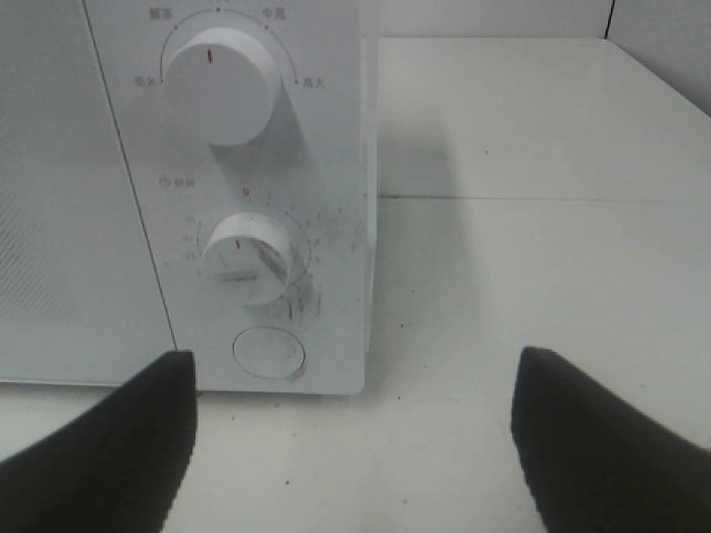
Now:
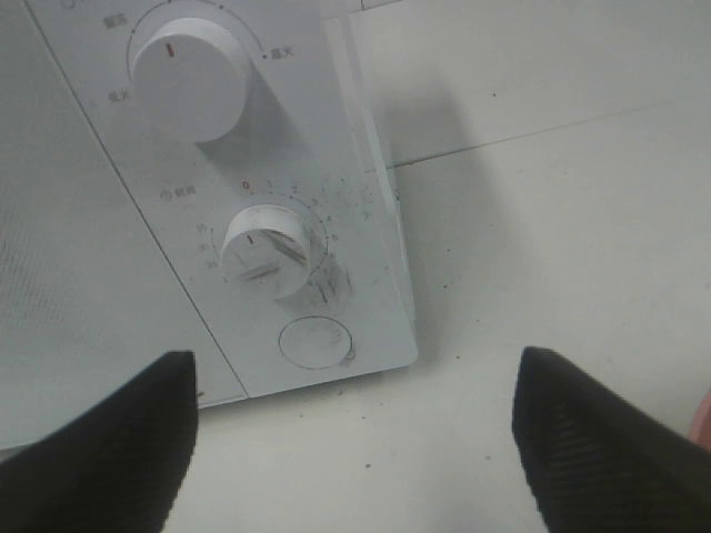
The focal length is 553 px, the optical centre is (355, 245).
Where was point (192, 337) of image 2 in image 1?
[151, 320]
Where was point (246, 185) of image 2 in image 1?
[245, 192]
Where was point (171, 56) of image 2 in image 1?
[210, 61]
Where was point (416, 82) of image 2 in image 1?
[416, 119]
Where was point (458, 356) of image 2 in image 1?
[399, 396]
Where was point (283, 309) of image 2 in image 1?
[247, 315]
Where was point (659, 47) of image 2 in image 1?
[645, 148]
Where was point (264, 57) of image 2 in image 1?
[296, 83]
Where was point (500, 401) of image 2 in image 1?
[429, 449]
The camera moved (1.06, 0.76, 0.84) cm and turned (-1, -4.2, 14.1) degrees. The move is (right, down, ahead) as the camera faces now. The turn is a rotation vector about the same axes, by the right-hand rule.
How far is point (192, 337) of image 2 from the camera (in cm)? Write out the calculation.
In image 1: (151, 320)
Lens distortion: small
With the camera's turn undone = (151, 320) rotated by (1, 4.2, -14.1) degrees = (218, 350)
Shift in x = 218 - 192 = 26 px
Pixels from centre = 218 - 355 = -137 px
Depth = (focal length * move right - pixels from centre * move ahead) / shift = (553 * 1.06 - (-137) * 0.84) / 26 = (586.18 - (-115.08)) / 26 = 701.26 / 26 = 27.0 cm
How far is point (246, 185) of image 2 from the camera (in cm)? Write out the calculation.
In image 1: (245, 192)
Lens distortion: small
With the camera's turn undone = (245, 192) rotated by (1, 4.2, -14.1) degrees = (275, 206)
Shift in x = 275 - 246 = 29 px
Pixels from centre = 275 - 355 = -80 px
Depth = (focal length * move right - pixels from centre * move ahead) / shift = (553 * 1.06 - (-80) * 0.84) / 29 = (586.18 - (-67.2)) / 29 = 653.38 / 29 = 22.5 cm
